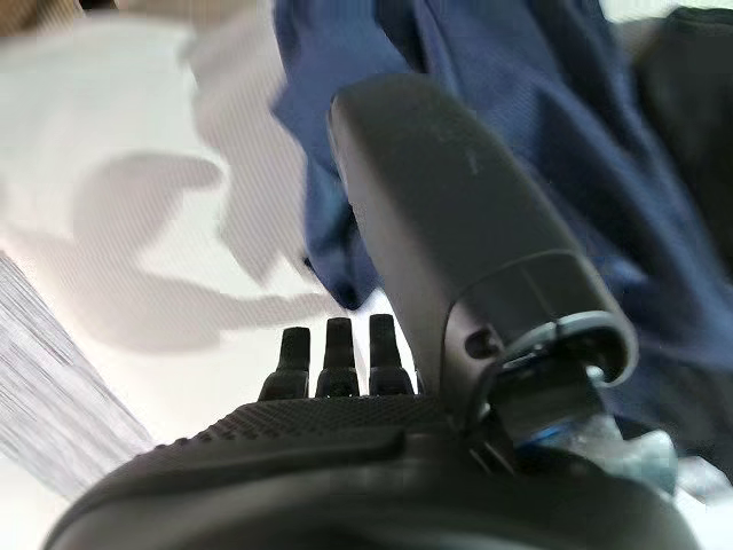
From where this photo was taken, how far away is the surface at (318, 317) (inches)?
That's 12.3 inches.
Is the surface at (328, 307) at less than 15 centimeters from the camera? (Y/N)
N
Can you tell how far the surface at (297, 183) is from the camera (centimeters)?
About 28.6 centimeters from the camera.
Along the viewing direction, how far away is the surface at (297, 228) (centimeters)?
It's about 29.0 centimeters away.
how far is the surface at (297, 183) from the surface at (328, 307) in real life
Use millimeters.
I get 108 millimeters.
